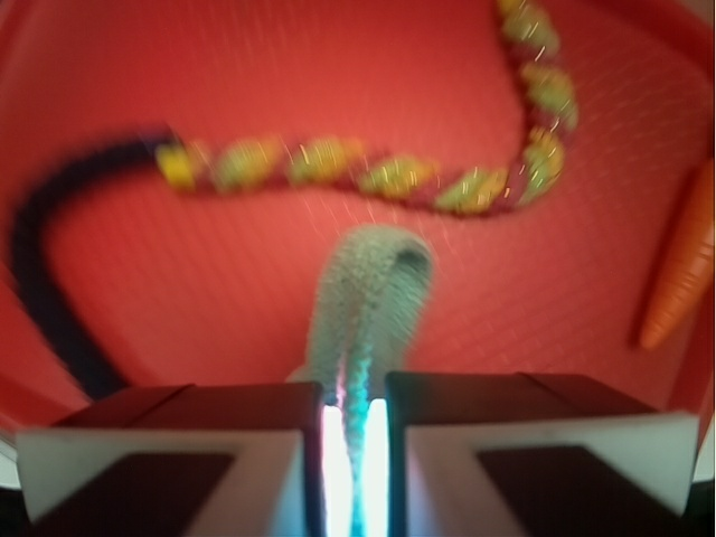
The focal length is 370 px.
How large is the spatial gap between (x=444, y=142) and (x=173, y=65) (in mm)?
144

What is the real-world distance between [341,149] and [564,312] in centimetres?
14.0

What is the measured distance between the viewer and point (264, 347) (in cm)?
18.9

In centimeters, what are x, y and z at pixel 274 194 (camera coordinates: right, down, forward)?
(-3.3, -4.0, 18.6)

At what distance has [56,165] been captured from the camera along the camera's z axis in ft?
0.605

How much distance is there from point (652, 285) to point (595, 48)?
0.128 metres

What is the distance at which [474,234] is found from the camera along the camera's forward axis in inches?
7.23

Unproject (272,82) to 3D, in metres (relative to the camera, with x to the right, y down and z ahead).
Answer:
(-0.034, -0.097, 0.183)

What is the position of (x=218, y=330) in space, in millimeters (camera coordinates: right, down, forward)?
(-62, 29, 189)

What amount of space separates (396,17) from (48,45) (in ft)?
0.623

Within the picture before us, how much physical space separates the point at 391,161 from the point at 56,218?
0.177 metres

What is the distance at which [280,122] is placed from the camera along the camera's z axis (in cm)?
18.4

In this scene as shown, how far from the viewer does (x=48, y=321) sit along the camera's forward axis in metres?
0.188

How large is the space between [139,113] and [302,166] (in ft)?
0.297

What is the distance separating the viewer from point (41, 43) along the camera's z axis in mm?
182

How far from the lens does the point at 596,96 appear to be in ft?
0.583

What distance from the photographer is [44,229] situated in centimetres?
18.6

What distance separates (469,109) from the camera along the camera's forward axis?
18.1cm
